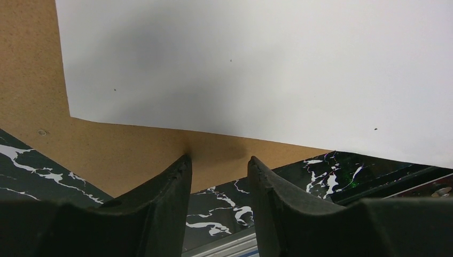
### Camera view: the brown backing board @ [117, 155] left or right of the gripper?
left

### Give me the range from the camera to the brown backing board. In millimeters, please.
140

